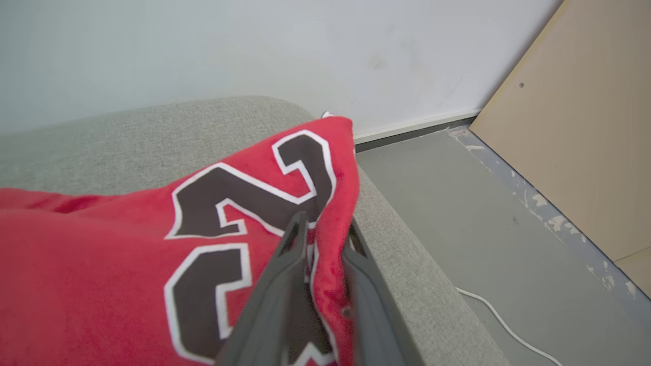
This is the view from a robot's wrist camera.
Question: Let me know the depth of the spot at (97,165).
(1) 0.333 metres
(2) 0.173 metres
(3) 0.090 metres
Answer: (2)

Question: Guess how far the spot at (295,27) is from the lens.
(1) 0.167 metres
(2) 0.349 metres
Answer: (2)

Question: distance the spot at (295,27) and the spot at (362,27)
(1) 0.528 metres
(2) 0.244 metres
(3) 1.142 metres
(4) 0.113 metres
Answer: (4)

Question: What's the z-distance of the spot at (352,46) from the camera?
(1) 0.406 metres
(2) 0.749 metres
(3) 1.378 metres
Answer: (1)

Question: Using depth, how far is the spot at (352,46) from the spot at (360,86)?
(1) 0.365 metres
(2) 0.039 metres
(3) 0.082 metres
(4) 0.173 metres
Answer: (3)

Question: Is the spot at (326,41) less than 0.21 metres from the camera?
(1) Yes
(2) No
Answer: (2)

Question: How far does the camera sit from the spot at (285,73)?
(1) 0.162 metres
(2) 0.253 metres
(3) 0.104 metres
(4) 0.394 metres
Answer: (4)

